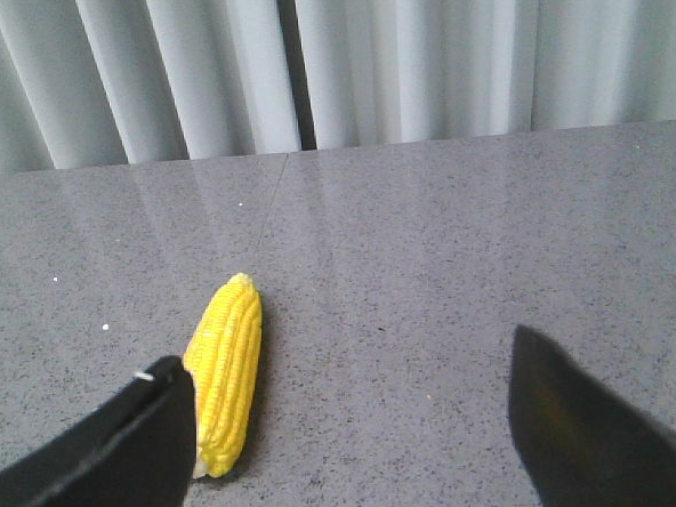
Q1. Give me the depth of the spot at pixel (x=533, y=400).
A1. ~10 cm

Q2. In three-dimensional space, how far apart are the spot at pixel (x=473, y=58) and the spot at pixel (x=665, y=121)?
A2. ~25 cm

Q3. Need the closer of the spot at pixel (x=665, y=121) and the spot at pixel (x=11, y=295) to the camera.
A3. The spot at pixel (x=11, y=295)

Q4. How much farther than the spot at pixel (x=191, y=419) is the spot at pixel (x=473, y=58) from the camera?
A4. ~57 cm

